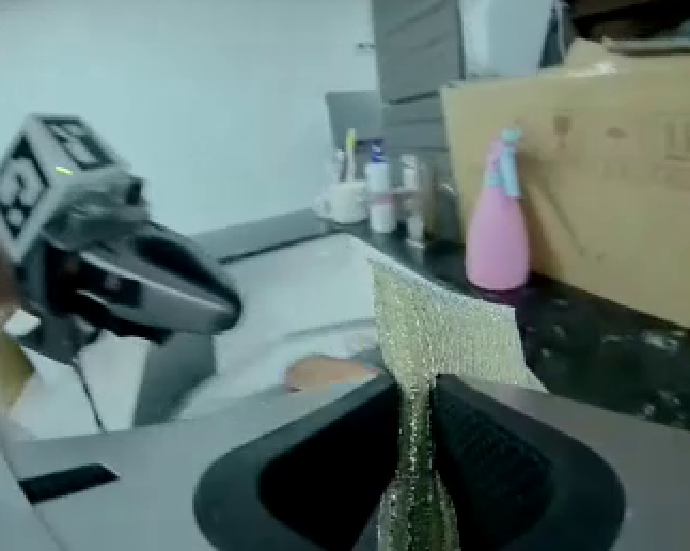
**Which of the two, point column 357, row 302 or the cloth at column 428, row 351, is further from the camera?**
point column 357, row 302

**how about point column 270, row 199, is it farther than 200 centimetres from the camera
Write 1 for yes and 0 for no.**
1

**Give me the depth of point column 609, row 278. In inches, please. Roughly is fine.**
11 inches

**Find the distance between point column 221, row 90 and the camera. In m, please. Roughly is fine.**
2.08 metres

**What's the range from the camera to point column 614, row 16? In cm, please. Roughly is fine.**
118 centimetres

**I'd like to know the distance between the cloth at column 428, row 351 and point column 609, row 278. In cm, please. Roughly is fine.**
32 centimetres

